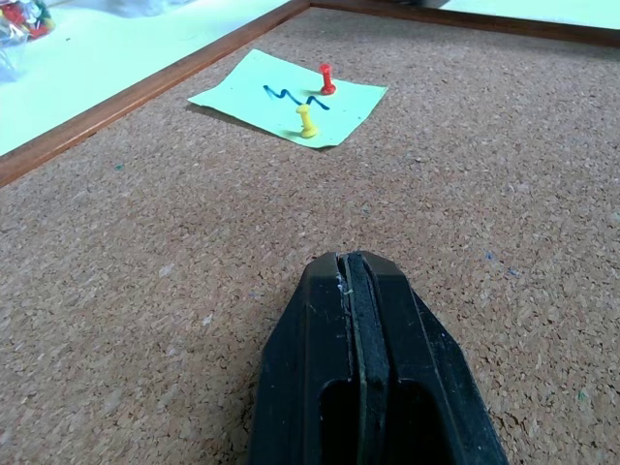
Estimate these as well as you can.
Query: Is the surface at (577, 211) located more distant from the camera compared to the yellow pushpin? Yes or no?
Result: No.
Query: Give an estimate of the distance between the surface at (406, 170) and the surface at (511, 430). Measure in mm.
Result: Taking depth into account, the surface at (406, 170) and the surface at (511, 430) are 90 millimetres apart.
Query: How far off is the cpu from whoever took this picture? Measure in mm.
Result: I can't find the cpu in this picture.
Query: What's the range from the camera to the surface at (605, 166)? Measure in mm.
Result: By my estimate, the surface at (605, 166) is 136 millimetres from the camera.
